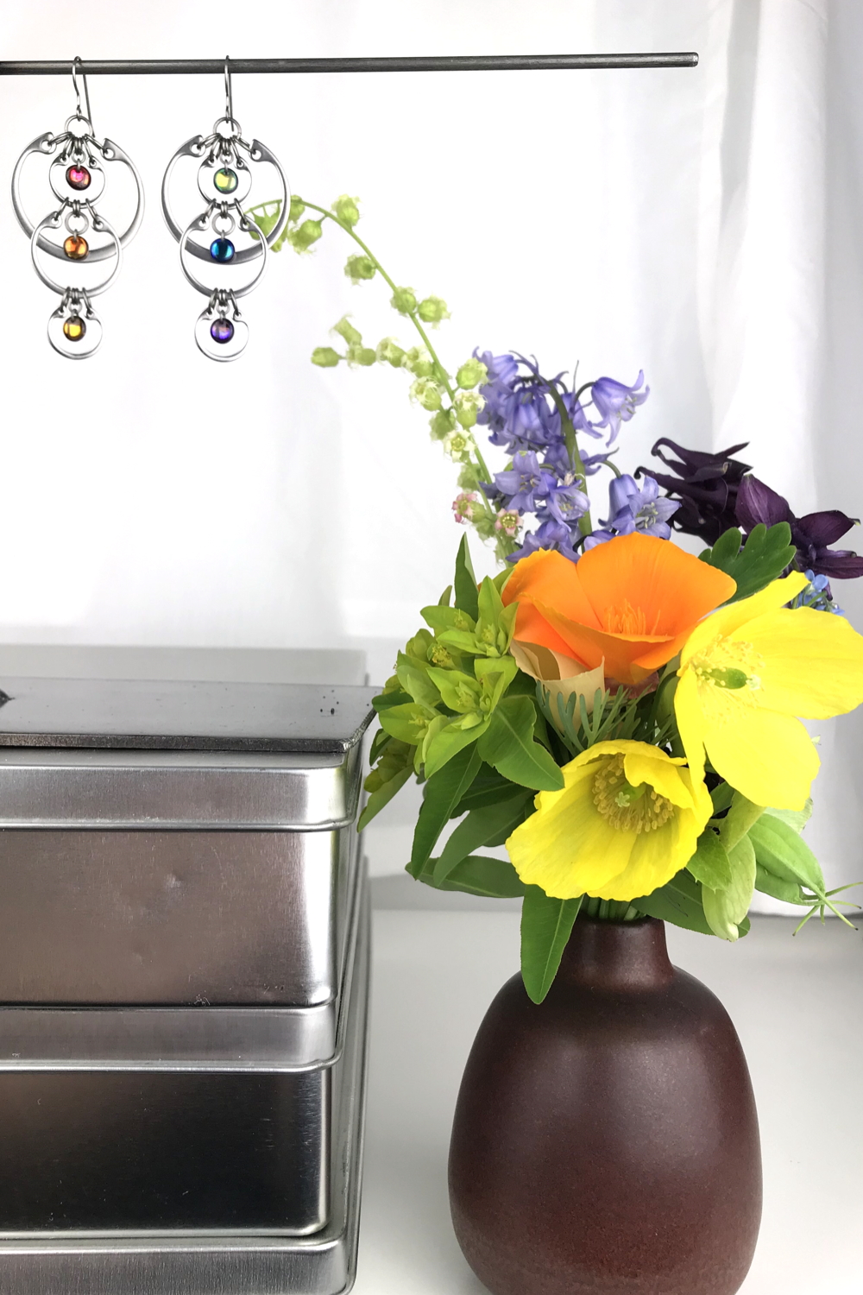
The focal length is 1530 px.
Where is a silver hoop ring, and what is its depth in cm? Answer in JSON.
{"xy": [49, 148], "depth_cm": 36.2}
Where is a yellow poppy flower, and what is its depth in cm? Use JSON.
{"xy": [612, 824], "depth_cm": 29.7}
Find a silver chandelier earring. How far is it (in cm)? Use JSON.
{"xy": [224, 230], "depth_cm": 35.7}
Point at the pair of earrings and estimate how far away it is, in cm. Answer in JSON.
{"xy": [108, 245], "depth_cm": 37.9}
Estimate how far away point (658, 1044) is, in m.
0.311
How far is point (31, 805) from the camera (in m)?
0.324
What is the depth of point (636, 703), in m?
0.305
